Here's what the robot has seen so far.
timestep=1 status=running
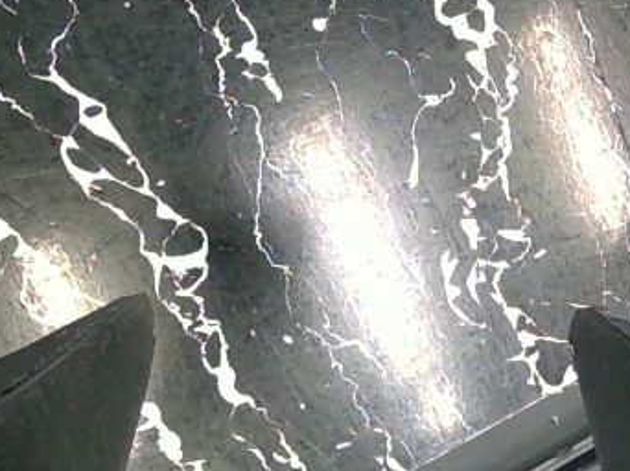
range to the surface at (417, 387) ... 320 millimetres
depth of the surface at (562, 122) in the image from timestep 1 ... 320 millimetres
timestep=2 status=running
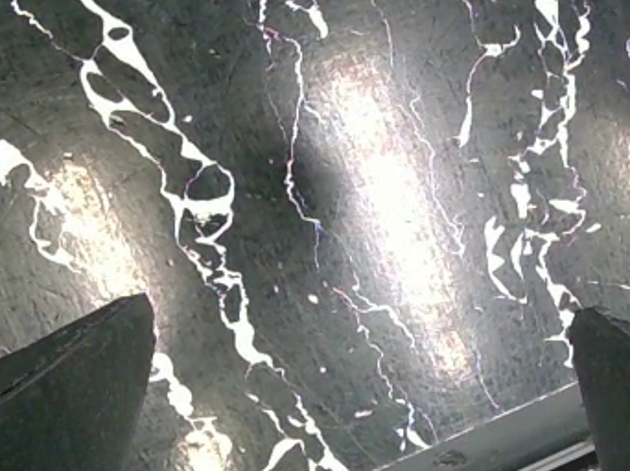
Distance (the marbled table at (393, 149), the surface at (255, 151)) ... 53 millimetres
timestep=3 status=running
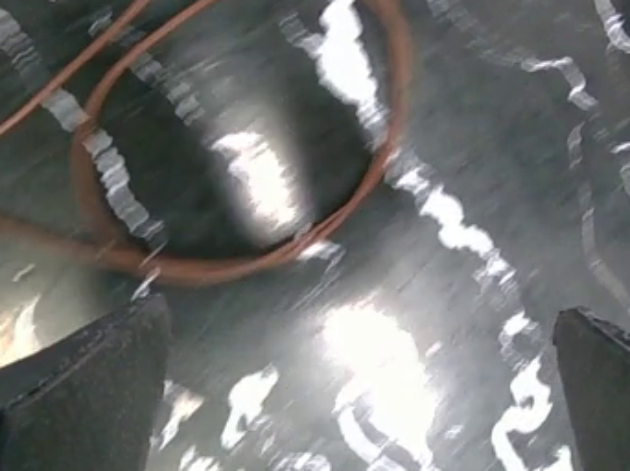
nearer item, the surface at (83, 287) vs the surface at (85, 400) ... the surface at (85, 400)
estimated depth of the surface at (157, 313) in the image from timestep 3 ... 145 millimetres
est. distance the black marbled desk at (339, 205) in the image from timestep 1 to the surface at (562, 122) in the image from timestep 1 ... 110 millimetres
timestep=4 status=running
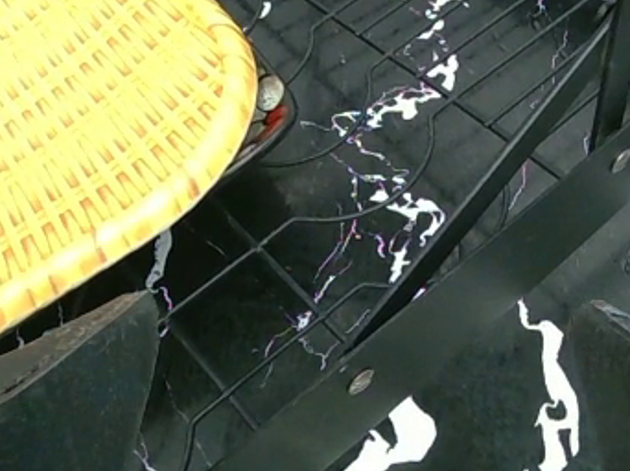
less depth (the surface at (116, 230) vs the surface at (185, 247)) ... the surface at (116, 230)
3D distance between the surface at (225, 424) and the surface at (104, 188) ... 84 millimetres
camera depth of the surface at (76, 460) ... 112 millimetres
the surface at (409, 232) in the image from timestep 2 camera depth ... 285 millimetres
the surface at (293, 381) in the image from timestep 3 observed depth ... 212 millimetres
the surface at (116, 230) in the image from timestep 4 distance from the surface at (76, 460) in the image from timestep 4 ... 99 millimetres
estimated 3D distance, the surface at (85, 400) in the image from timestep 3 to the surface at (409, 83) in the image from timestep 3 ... 130 millimetres
